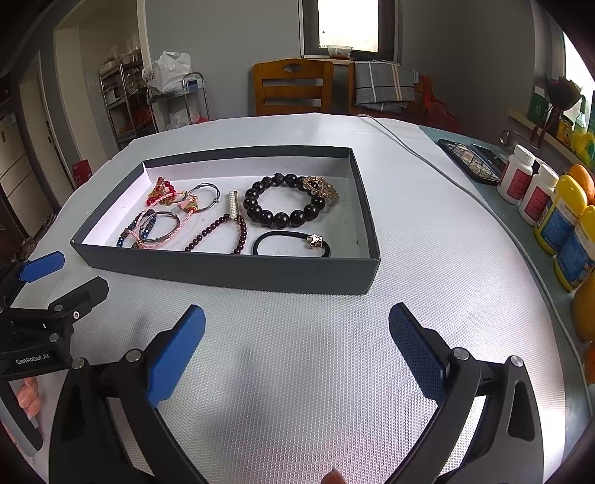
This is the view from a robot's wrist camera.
- How far away from the viewer does the shallow dark grey box at (231, 274) sit? Answer in a sentence.
- I'd say 15.3 centimetres.
- What depth would a depth sensor at the camera report for the dark patterned case at (469, 160)? Answer in a sentence.
- It's roughly 31.5 centimetres from the lens.
- Let me check the distance from the dark patterned case at (469, 160) to the shallow dark grey box at (231, 274). Tell me briefly.
- Straight line: 44.2 centimetres.
- Check whether point (257, 188) lies at a greater depth than point (321, 274).
- Yes.
- Between point (336, 427) and the pearl clip at (233, 205), how much farther out is the latter? Tell me briefly.
- 12.8 centimetres more distance.
- Give the range difference of point (421, 146) relative to point (281, 393). Answer in a sentence.
- Point (421, 146) is farther by 24.0 centimetres.
- Please give distance of point (258, 98) from the pearl clip at (233, 205). Tell me briefly.
- Estimated: 109.2 centimetres.
